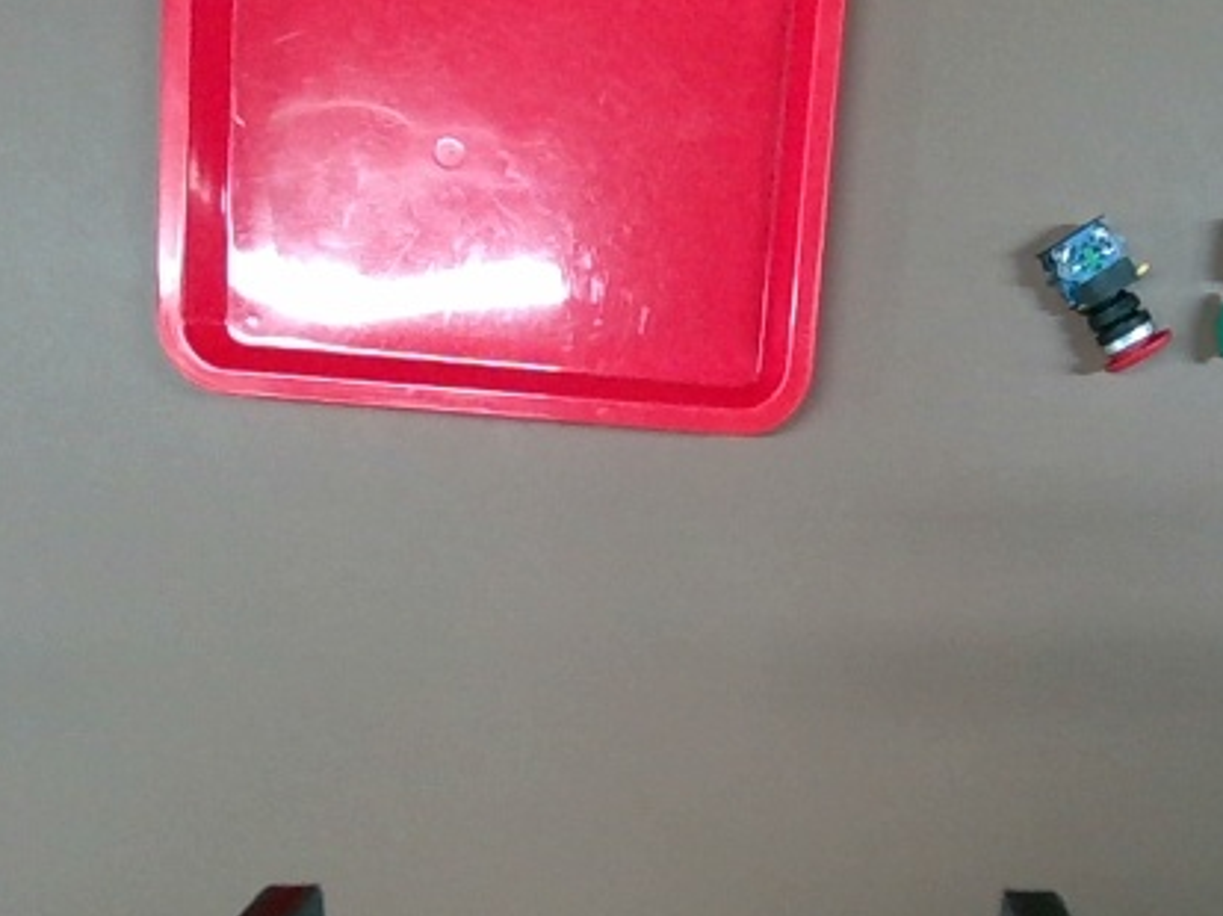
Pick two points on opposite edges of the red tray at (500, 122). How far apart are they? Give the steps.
Actual size ~ 33.0 cm
Opposite edges: (165, 113), (827, 168)
Apparent size = sqrt((827 - 165)**2 + (168 - 113)**2) = 664 px
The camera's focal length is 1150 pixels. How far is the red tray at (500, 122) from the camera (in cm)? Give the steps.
Distance = focal length * actual size / apparent size = 1150 * 33.0 / 664 = 57.2 cm
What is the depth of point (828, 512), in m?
0.631
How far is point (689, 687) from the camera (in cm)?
64.2
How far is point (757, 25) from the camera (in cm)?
59.2
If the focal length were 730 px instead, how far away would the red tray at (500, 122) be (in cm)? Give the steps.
Distance = focal length * actual size / apparent size = 730 * 33.0 / 664 = 36.3 cm
